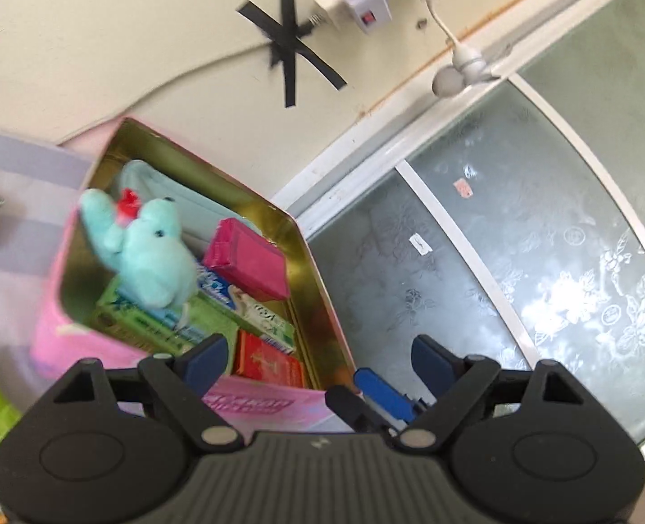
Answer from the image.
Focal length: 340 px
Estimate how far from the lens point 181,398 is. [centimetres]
7.2 centimetres

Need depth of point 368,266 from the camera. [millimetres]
572 millimetres

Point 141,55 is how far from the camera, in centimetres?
27.0 centimetres

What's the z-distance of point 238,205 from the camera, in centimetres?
47.1 centimetres

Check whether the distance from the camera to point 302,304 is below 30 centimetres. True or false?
False

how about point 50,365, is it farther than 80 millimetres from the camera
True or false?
True

